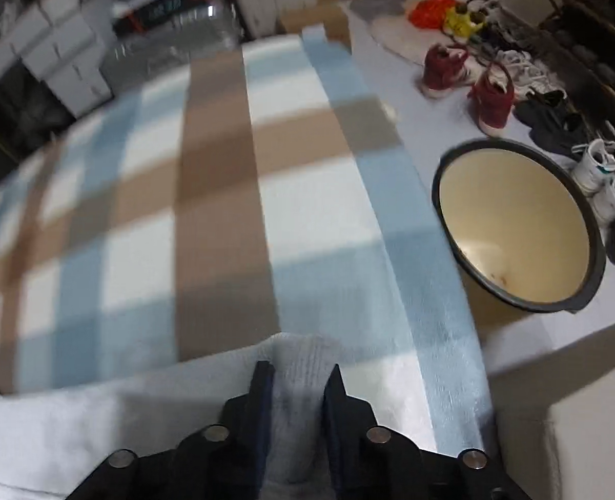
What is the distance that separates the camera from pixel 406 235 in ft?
0.54

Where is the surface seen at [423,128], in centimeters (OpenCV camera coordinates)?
(32.2, -34.7, 80.1)

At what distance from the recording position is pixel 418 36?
1019mm

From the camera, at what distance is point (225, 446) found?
66mm

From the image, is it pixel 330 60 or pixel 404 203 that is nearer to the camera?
pixel 404 203

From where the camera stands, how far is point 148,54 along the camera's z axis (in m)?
0.73

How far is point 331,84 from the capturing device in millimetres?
236

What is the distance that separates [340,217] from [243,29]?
113.3 centimetres

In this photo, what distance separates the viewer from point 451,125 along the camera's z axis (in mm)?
795

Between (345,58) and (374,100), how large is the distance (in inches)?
3.12

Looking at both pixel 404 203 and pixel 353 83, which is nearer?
pixel 404 203

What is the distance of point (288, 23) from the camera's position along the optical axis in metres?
0.89

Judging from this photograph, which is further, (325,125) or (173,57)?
(173,57)

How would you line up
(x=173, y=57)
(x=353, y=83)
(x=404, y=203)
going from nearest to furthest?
(x=404, y=203), (x=353, y=83), (x=173, y=57)

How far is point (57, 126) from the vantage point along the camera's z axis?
104.5cm

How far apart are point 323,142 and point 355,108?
0.04 metres

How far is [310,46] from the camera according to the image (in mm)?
280

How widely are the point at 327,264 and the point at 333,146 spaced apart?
86 mm

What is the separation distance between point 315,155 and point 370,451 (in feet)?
0.57

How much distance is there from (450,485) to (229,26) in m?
1.05

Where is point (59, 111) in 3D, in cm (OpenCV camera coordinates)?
(-109.5, -67.7, 99.2)

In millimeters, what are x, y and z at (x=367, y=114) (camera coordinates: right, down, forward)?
(44, -101, 215)

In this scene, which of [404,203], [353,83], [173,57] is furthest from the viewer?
[173,57]
